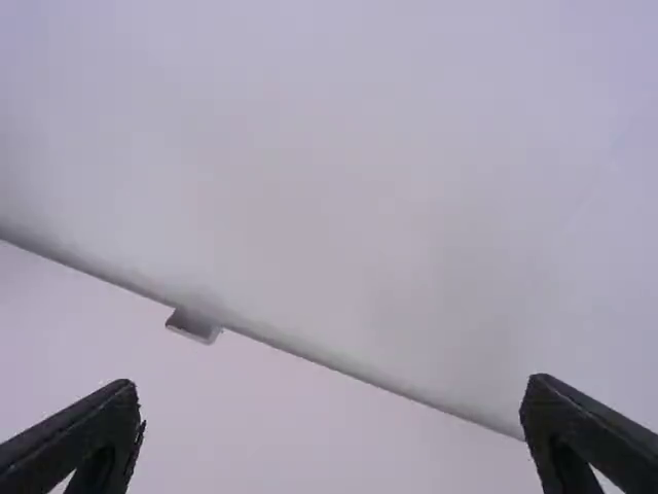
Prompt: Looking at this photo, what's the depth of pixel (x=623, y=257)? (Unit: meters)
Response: 0.343

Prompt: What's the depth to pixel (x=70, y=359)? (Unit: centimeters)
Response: 43.7

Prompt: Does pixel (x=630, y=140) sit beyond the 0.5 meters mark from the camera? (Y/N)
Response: N

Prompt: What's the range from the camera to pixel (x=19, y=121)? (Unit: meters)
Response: 0.453

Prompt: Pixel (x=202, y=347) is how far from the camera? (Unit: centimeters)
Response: 48.5

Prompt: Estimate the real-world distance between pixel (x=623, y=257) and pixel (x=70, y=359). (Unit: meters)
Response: 0.556

